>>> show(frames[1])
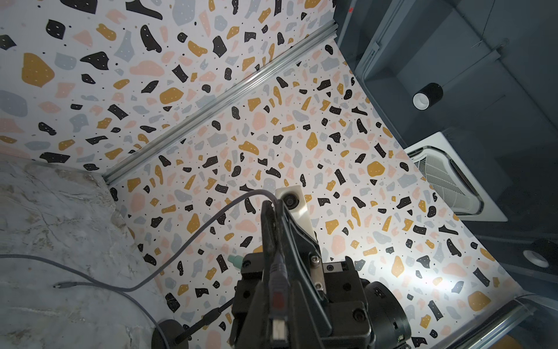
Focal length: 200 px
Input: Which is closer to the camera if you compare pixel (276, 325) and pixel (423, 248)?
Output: Of pixel (276, 325) and pixel (423, 248), the camera is closer to pixel (276, 325).
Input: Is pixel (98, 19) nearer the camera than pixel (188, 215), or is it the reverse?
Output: In the depth comparison of pixel (98, 19) and pixel (188, 215), the closer one is pixel (98, 19).
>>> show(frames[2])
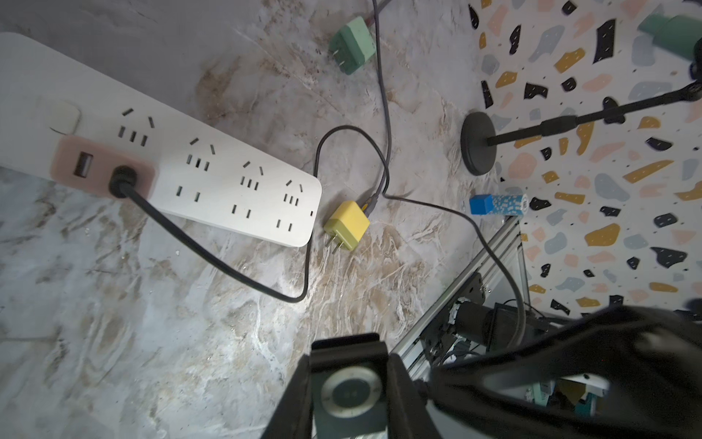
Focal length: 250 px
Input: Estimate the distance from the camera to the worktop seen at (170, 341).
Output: The worktop seen at (170, 341) lies at roughly 22.0 cm from the camera.
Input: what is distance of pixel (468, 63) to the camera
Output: The scene depth at pixel (468, 63) is 48.2 cm.
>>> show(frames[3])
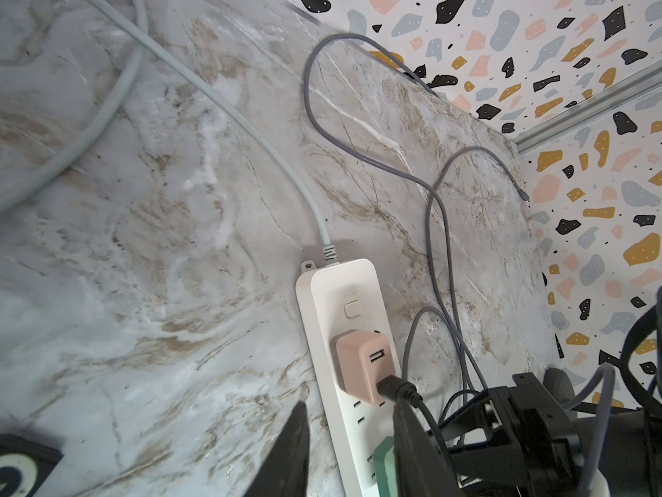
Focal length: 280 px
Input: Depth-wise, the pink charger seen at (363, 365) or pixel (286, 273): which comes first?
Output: Between the pink charger seen at (363, 365) and pixel (286, 273), the one closer to the camera is the pink charger seen at (363, 365).
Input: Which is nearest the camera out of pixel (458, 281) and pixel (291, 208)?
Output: Of pixel (458, 281) and pixel (291, 208), the shallower in depth is pixel (291, 208).
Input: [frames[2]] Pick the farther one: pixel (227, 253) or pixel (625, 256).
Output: Of the two, pixel (227, 253) and pixel (625, 256), the farther is pixel (625, 256).
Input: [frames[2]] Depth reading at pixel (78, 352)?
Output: The distance between the lens and pixel (78, 352) is 18.6 cm.
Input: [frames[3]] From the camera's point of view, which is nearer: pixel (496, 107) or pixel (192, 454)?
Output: Of pixel (496, 107) and pixel (192, 454), the camera is closer to pixel (192, 454).
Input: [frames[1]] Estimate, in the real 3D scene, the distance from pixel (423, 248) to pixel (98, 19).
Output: The direct distance between pixel (423, 248) and pixel (98, 19) works out to 101.7 cm.
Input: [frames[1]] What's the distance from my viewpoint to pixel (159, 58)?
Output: The distance from the camera to pixel (159, 58) is 45.5 cm.
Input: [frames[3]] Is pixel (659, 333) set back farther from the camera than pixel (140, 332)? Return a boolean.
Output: false
